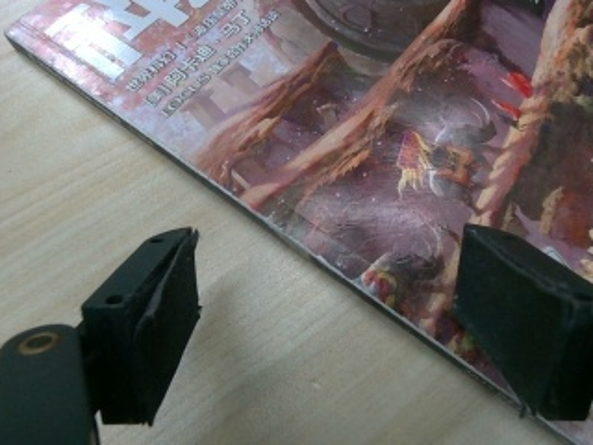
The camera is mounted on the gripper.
Estimate the camera's range to the cover seen at (421, 139). Roughly is fine.

115 millimeters

Point (258, 136) closer than 80 millimeters to the lens?

no

what depth is point (419, 54) at
Roughly is fine.

135 millimeters

At what distance from the camera does point (484, 377) appear? Roughly is fine.

103 millimeters

i need the depth for point (386, 343)
Roughly is fine.

109 millimeters

How far does point (395, 253) lie from the point of view of this shot? Roughly is fine.

110 millimeters

